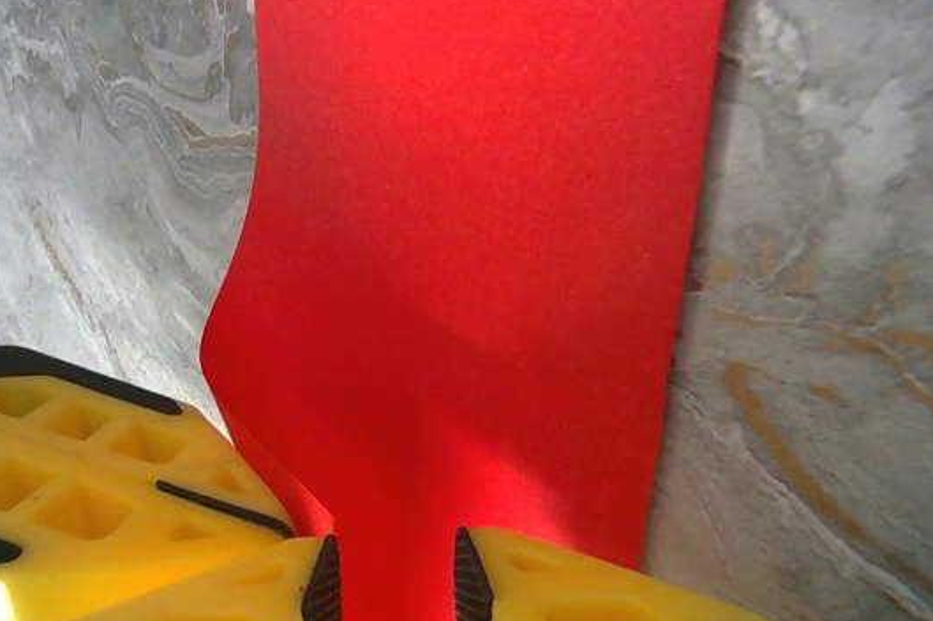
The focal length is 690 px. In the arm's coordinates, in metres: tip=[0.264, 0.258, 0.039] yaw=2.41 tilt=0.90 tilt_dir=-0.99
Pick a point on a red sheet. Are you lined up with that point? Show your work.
Red sheet: pixel (443, 329)
Going straight down, the gripper lands at: (510, 504)
Gap right in the image ≈ -0.014 m
Gap up in the image ≈ 0.026 m
Image right, in the arm's axes = (cos(yaw), sin(yaw)) = (cos(2.41), sin(2.41)) = (-0.744, 0.668)
Image up, in the arm's axes = (-sin(yaw), cos(yaw)) = (-0.668, -0.744)
Move = gap right * image right + gap up * image up = -0.014 * (-0.744, 0.668) + 0.026 * (-0.668, -0.744) = (-0.007, -0.029) m
Goal = tip + move = (0.264, 0.258) + (-0.007, -0.029) = (0.257, 0.229) m
Distance to move = sqrt((-0.007)^2 + (-0.029)^2) = 0.030 m
Lined up (within 0.02 m)? 0.030 >= 0.02, so no
